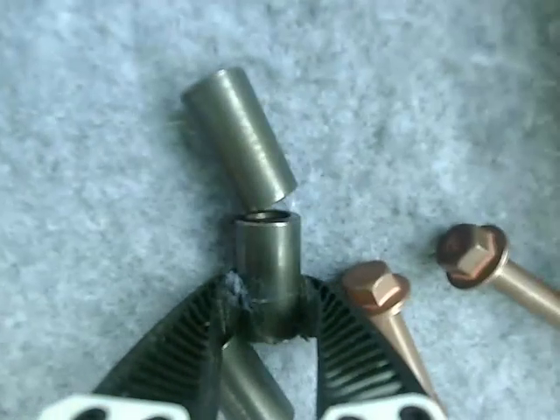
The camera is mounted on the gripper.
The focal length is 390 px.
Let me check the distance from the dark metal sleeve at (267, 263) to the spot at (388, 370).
About 37 millimeters.
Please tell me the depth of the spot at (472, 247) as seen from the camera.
I'd say 105 millimeters.
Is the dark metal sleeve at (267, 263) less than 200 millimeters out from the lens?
Yes
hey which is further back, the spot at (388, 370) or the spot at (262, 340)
I think the spot at (262, 340).
